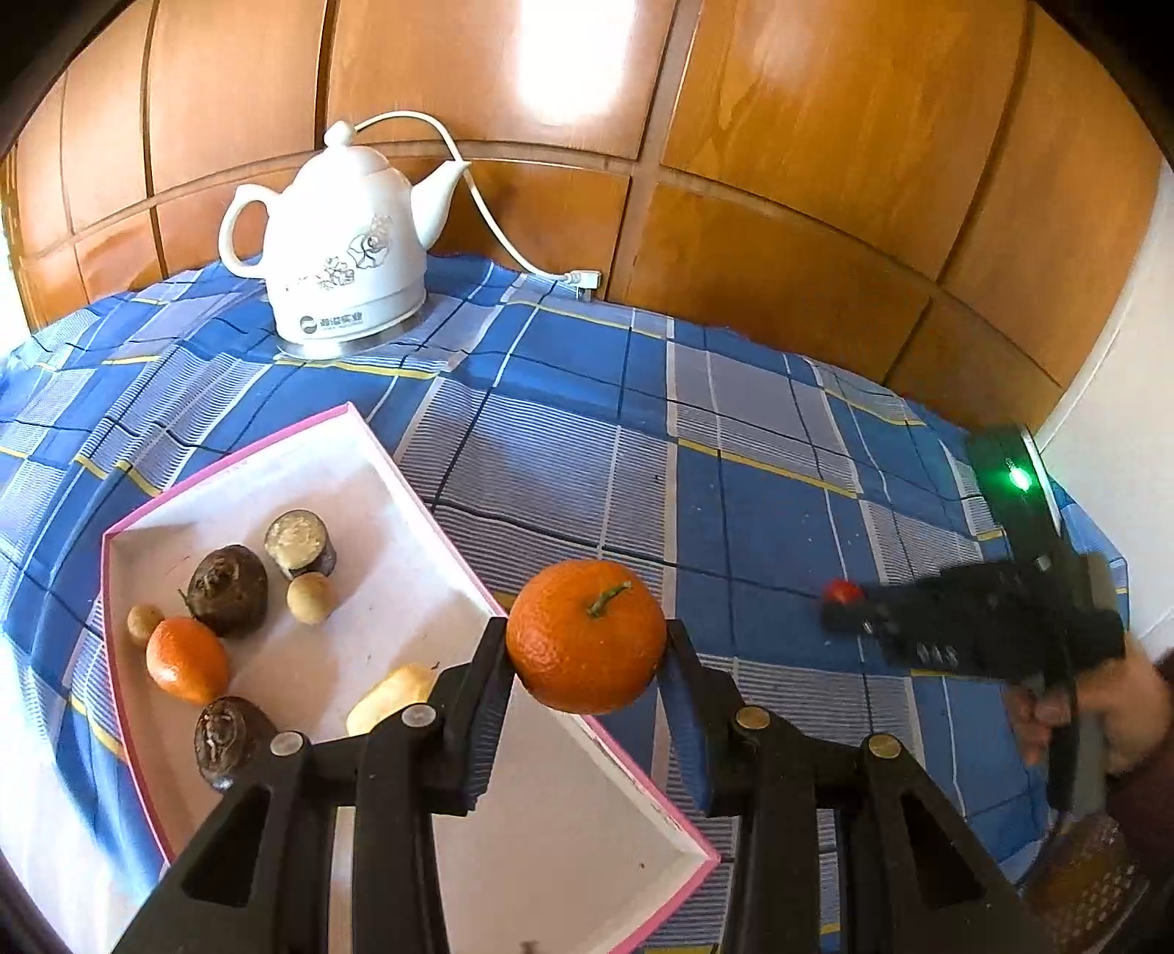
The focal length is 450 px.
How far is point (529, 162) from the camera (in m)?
0.365
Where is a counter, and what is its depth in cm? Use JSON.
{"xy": [771, 514], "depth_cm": 29.6}
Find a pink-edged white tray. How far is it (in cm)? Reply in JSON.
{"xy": [410, 569], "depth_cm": 21.3}
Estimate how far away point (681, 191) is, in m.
0.377
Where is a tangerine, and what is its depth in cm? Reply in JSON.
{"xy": [585, 635], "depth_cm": 9.7}
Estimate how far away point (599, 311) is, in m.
0.437
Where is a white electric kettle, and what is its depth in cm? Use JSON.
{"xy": [342, 243], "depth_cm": 25.9}
